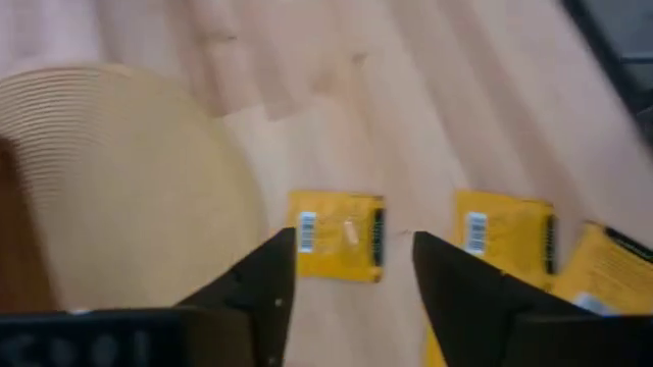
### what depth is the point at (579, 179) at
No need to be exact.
250 mm

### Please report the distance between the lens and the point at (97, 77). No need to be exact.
299 mm

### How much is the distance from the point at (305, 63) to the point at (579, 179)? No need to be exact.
239 mm

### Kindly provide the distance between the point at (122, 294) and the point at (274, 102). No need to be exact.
195 mm

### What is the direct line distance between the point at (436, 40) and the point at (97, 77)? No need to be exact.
306 mm

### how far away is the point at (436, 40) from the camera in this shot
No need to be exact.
286 mm

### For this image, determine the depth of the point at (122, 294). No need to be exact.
253 mm

